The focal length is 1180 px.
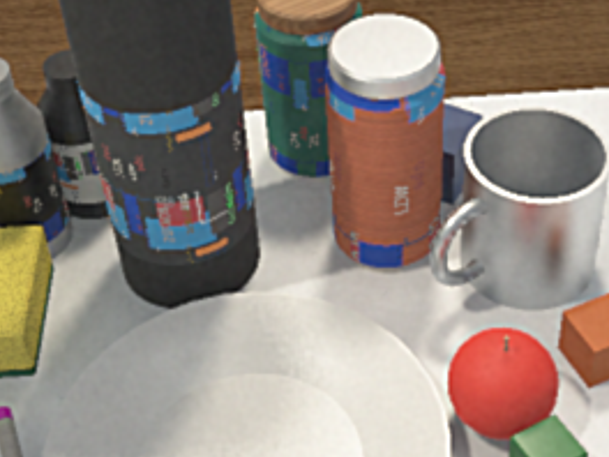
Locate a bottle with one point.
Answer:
[10,155]

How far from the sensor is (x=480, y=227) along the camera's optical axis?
682 mm

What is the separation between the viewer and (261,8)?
72.0cm

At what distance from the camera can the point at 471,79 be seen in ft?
6.93

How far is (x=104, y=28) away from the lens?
0.58m

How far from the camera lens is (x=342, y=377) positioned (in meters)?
0.67

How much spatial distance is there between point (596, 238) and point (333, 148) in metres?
0.16

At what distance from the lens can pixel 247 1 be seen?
232.7 cm

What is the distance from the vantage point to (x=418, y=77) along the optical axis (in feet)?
2.08

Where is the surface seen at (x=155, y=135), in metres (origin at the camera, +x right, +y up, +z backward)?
(-0.079, 0.050, -0.625)

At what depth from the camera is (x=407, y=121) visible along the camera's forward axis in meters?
0.65

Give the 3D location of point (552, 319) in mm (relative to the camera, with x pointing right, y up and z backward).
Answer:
(148, -54, -702)
